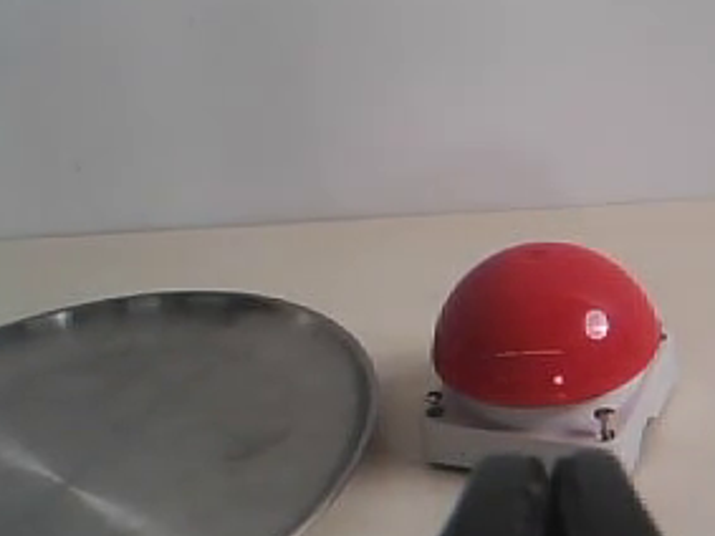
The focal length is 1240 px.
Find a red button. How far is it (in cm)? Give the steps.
Position in the image: (549, 324)
Edges: (438, 324), (660, 324)
Size in the image = 660 - 438 = 222 px
Actual size: about 8.7 cm
Depth = focal length * actual size / size in the image = 1240 * 8.7 / 222 = 48.6 cm
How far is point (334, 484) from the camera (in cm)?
46.9
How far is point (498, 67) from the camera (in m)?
0.680
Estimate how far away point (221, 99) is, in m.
0.708
